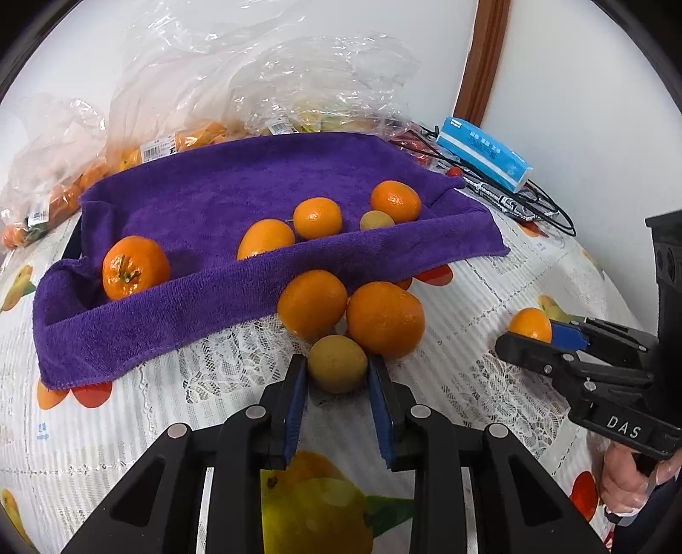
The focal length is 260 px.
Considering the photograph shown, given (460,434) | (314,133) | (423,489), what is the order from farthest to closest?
(314,133), (460,434), (423,489)

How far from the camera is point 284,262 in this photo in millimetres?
125

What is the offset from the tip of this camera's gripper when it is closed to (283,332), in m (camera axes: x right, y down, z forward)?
(-0.028, -0.015, 0.009)

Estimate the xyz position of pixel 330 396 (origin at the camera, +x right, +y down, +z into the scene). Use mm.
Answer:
(-3, 48, 119)

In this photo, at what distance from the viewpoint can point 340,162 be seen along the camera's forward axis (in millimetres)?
286

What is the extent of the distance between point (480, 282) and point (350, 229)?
0.113 metres

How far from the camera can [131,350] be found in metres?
0.103

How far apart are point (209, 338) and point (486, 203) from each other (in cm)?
34.3

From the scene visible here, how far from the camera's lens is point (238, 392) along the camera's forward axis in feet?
0.375

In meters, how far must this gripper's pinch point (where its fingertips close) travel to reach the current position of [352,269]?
0.054

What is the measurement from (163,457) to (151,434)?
0.060 m

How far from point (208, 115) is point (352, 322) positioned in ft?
1.057

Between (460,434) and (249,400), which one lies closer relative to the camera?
(460,434)

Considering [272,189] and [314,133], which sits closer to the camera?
[272,189]

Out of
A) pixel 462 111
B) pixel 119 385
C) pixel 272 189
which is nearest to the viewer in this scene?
pixel 119 385

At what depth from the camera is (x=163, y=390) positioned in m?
0.106

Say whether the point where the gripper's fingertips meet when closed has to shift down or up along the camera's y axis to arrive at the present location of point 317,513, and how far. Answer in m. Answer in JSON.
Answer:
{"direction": "down", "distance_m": 0.056}

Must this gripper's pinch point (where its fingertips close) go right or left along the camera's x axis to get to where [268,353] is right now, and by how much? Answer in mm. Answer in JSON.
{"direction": "left", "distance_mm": 35}

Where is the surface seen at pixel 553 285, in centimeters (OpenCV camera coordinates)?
(22.6, -1.1, 20.5)

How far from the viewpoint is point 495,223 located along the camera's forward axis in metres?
0.206

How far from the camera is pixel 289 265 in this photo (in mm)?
127

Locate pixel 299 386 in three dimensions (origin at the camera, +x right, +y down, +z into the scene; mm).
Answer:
(-14, 35, 96)

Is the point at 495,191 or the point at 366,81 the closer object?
the point at 366,81

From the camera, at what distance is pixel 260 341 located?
13.4 cm

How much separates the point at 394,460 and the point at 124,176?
1.034 ft

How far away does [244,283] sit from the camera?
119mm

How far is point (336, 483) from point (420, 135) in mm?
429
